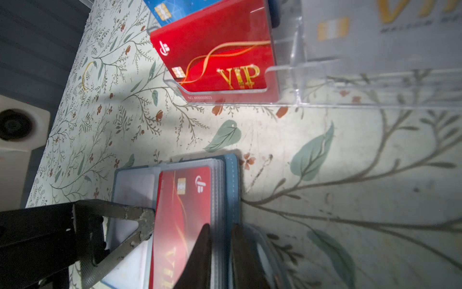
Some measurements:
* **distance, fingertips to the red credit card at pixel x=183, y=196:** 36 mm
